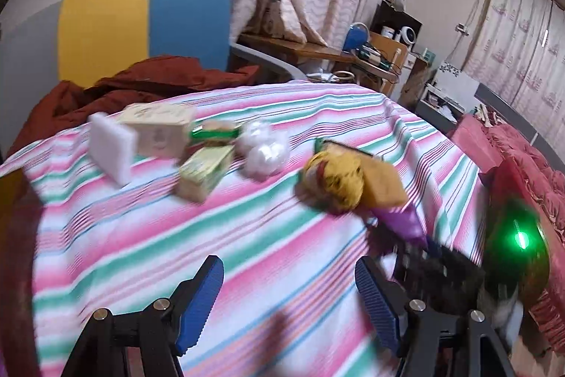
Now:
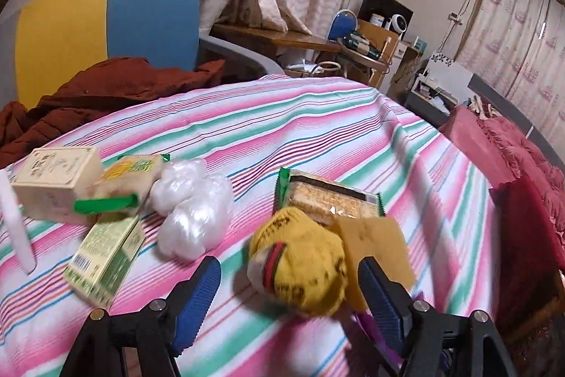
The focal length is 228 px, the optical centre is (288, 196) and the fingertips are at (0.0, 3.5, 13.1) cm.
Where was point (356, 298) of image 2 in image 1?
[370, 194]
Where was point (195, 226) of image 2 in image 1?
[271, 154]
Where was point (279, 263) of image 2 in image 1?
[326, 167]
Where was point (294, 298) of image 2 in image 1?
[335, 185]
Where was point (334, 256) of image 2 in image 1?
[357, 164]
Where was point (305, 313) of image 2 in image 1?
[340, 203]
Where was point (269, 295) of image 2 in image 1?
[318, 191]
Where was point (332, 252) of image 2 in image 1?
[356, 162]
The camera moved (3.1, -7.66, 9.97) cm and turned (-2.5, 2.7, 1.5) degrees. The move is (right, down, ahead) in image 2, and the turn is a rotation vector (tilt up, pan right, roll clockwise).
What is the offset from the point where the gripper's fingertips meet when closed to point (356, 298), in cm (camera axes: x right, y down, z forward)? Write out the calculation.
In image 1: (370, 194)
Lens distortion: too large to triangulate
Depth: about 13.0 cm
Right of the camera: about 4.3 cm
Down from the camera: about 6.4 cm
From the fingertips = (right, down, depth) - fingertips = (4.3, 6.4, 13.0) - (0.0, 3.5, 13.1) = (4.3, 2.9, -0.1) cm
Is that point where the fingertips would close? no
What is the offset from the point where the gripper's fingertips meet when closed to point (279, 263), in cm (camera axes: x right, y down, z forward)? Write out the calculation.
In image 1: (326, 167)
Lens distortion: small
With the camera's turn undone = (326, 167) rotated by (2.5, -2.7, -1.5) degrees = (314, 156)
Disparity in y = 156 - 263 = -107 px
Pixels from centre = 156 - 196 = -40 px
Depth = (focal length * move down - pixels from centre * move ahead) / disparity = (228 * (-7.66) - (-40) * 9.97) / (-107) = (-1746.48 - (-398.8)) / (-107) = -1347.68 / (-107) = 12.6 cm
Right of the camera = (x - centre x) * depth / focal length = (279 - 288) * 12.6 / 228 = -0.5 cm
Down from the camera = (y - centre y) * depth / focal length = (263 - 196) * 12.6 / 228 = 3.7 cm
From the fingertips = (right, down, depth) - fingertips = (-0.5, 3.7, 12.6) - (0.0, 3.5, 13.1) = (-0.5, 0.2, -0.5) cm
Is that point where the fingertips would close? yes
